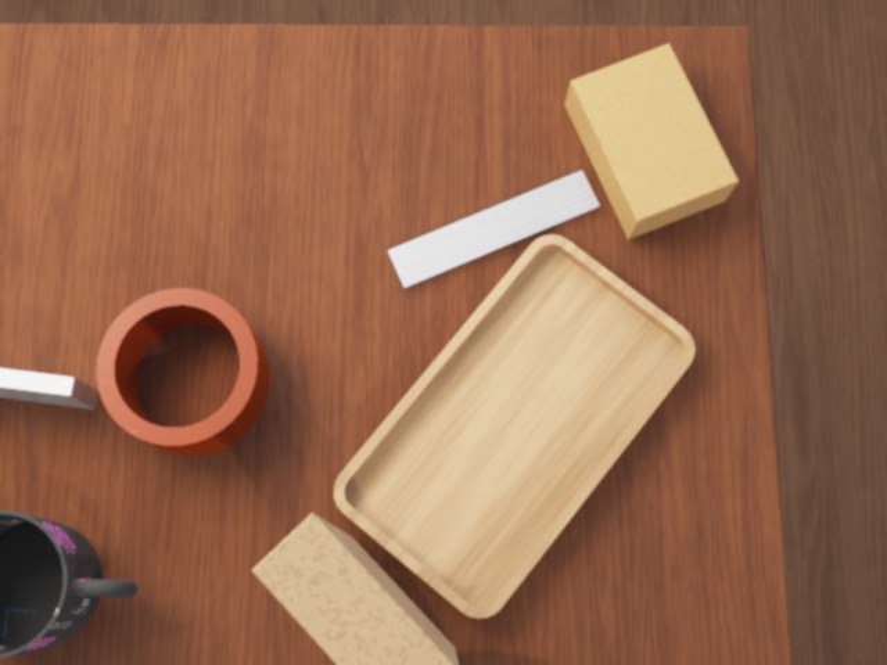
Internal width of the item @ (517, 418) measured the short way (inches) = 4.5
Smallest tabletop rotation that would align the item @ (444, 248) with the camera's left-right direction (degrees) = 24
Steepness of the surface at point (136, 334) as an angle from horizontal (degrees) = 90
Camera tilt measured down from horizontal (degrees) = 77
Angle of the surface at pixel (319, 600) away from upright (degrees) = 90
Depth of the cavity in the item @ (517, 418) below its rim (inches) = 0.5
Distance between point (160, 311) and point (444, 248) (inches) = 7.4
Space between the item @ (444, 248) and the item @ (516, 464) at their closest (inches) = 0.3
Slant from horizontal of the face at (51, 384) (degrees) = 0
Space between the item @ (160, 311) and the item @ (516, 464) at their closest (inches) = 2.6
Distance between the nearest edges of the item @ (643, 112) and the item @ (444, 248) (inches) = 0.3
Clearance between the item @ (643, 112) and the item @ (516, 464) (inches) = 1.2
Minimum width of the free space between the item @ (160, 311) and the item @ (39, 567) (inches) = 2.7
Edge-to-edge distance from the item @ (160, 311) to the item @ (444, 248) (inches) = 3.9
